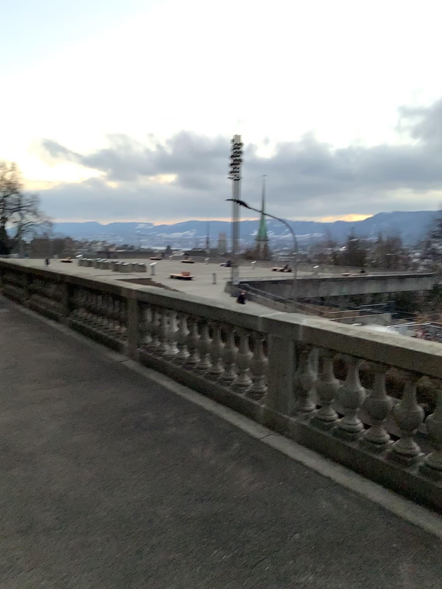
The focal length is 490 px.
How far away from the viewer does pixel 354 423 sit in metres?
3.78

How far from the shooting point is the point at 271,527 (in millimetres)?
3041

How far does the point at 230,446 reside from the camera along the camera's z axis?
166 inches

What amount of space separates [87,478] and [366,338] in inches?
89.4

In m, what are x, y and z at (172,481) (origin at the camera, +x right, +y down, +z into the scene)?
(-0.34, 1.40, 3.57)

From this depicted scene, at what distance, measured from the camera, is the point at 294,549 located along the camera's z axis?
282 centimetres

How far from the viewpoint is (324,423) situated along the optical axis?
4.11 m

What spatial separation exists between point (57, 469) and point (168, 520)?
1.07m

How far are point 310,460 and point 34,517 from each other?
6.95 ft

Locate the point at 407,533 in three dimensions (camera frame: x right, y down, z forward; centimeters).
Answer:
(116, 152, 303)

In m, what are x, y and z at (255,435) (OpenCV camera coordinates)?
(0.32, 1.35, 4.49)

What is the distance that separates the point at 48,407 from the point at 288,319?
2.55m

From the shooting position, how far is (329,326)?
13.1 feet

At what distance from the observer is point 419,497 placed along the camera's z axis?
333 cm

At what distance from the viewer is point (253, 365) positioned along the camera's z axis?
15.9ft

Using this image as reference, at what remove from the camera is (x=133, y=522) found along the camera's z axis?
301 centimetres
